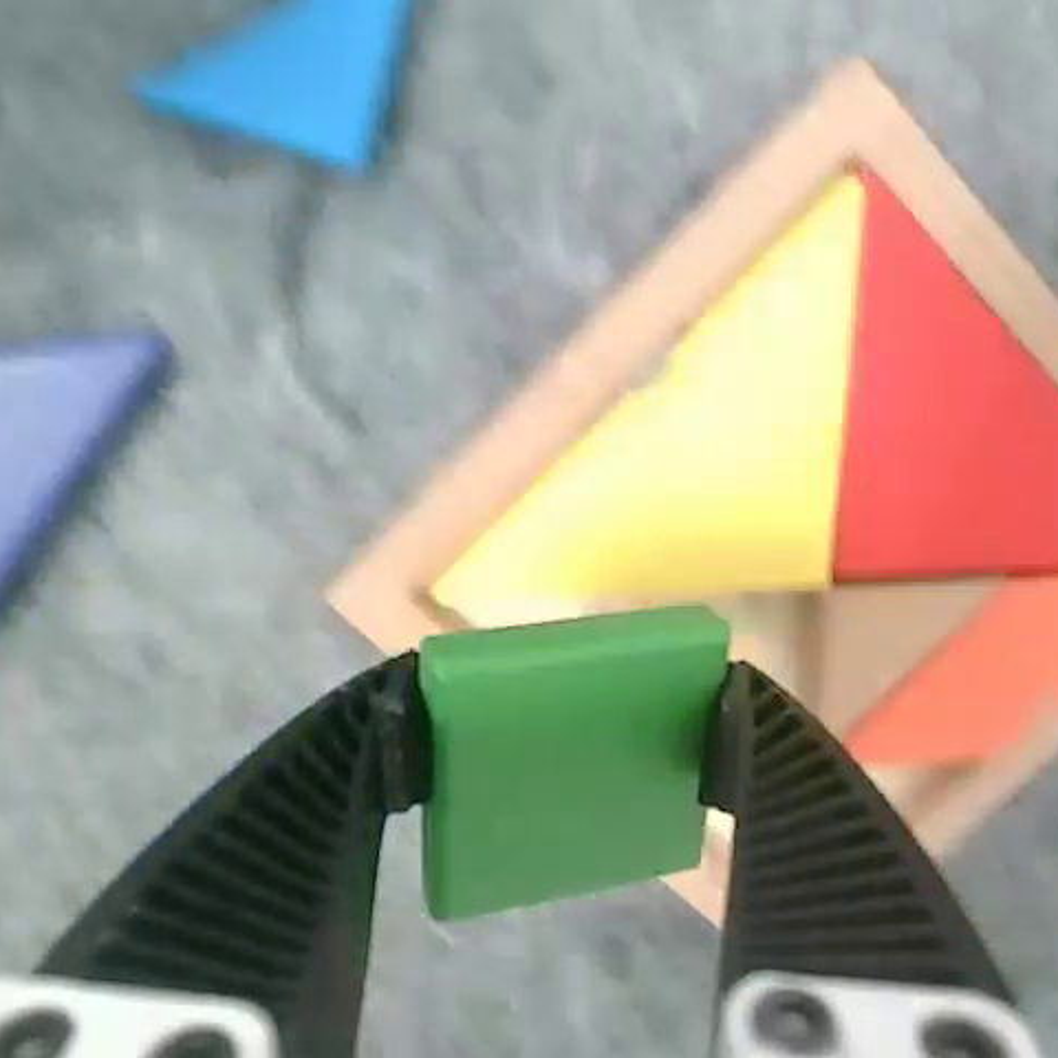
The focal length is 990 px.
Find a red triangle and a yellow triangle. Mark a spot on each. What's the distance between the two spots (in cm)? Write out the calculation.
Red triangle: at (977, 474), depth ≈ 17.0 cm
Yellow triangle: at (697, 490), depth ≈ 16.6 cm
Difference in the image plane ≈ 4.8 cm
Depth difference = 17.0 - 16.6 = 0.4 cm
Straight-line distance = √(difference in the image plane² + depth difference²) = √(4.8² + 0.4²) = 4.8 cm
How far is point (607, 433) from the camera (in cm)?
16.3
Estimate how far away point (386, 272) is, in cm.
16.3
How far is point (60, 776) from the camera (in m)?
0.178
